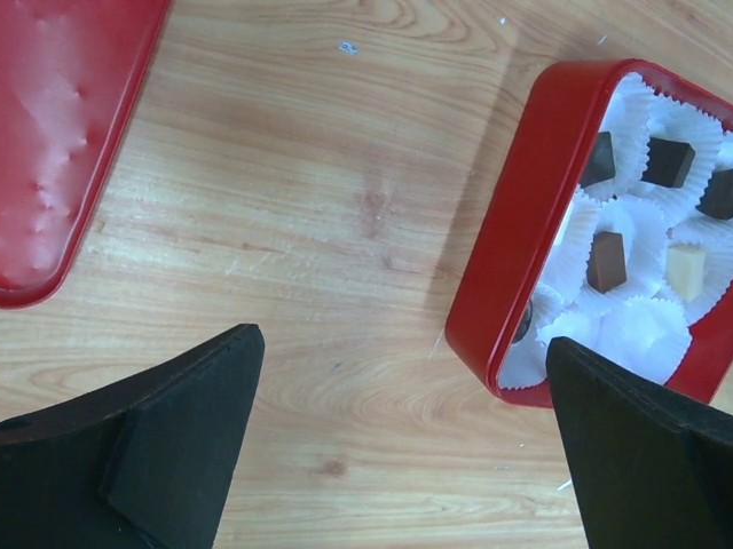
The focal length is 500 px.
axial distance tip to the red lid at (26, 68): 0.104m
the red box at (573, 88) along-axis offset from the fingertips: 0.145m
side offset from the jaws to the red box at (573, 88): 0.080m right
L/R of the red lid at (26, 68) w.r.t. gripper: Left
